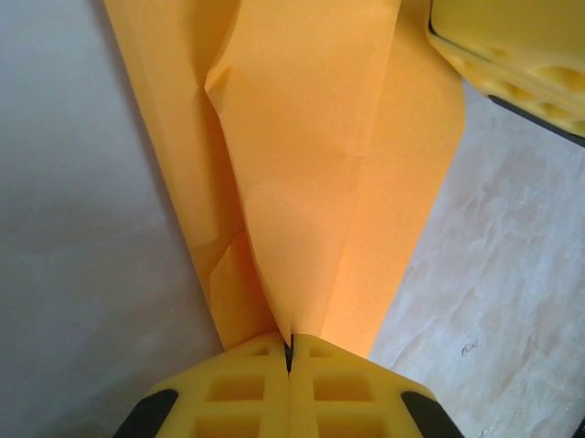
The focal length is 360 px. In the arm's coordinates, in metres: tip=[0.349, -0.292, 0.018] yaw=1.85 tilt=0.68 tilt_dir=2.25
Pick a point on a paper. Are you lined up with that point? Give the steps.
Paper: pixel (303, 120)
Spot straight below the gripper: (282, 347)
Error right in the image: about 0.001 m
Error up in the image: about 0.059 m
Image right, in the arm's axes = (cos(yaw), sin(yaw)) = (cos(1.85), sin(1.85)) = (-0.276, 0.961)
Image up, in the arm's axes = (-sin(yaw), cos(yaw)) = (-0.961, -0.276)
Move = error right * image right + error up * image up = 0.001 * (-0.276, 0.961) + 0.059 * (-0.961, -0.276) = (-0.057, -0.015) m
New position = tip + move = (0.349, -0.292) + (-0.057, -0.015) = (0.292, -0.307) m
Length of the move = sqrt((-0.057)^2 + (-0.015)^2) = 0.059 m
Lined up (within 0.02 m)? 0.059 >= 0.02, so no
